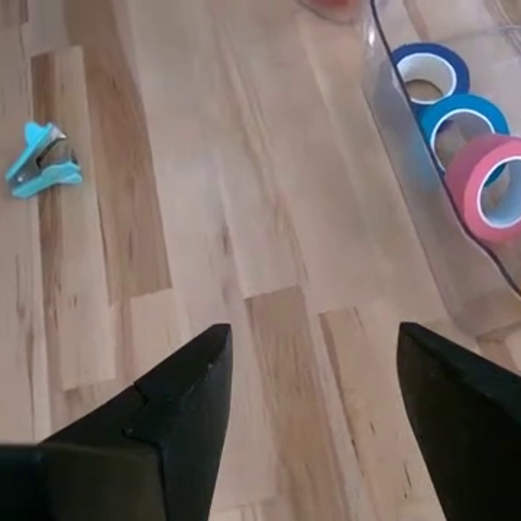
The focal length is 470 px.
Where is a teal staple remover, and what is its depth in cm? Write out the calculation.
Pixel: (47, 167)
Edge pixels: (29, 122), (47, 187)
Size in pixels = √((47 - 29)² + (187 - 122)²) = 67 px
Real size ≈ 4.9 cm
Depth = focal length × real size / size in pixels = 470 × 4.9 / 67 = 34.4 cm
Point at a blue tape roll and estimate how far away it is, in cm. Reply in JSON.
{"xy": [465, 103], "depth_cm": 29.0}
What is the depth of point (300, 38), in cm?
38.2
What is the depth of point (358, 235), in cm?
31.9
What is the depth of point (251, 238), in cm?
32.3
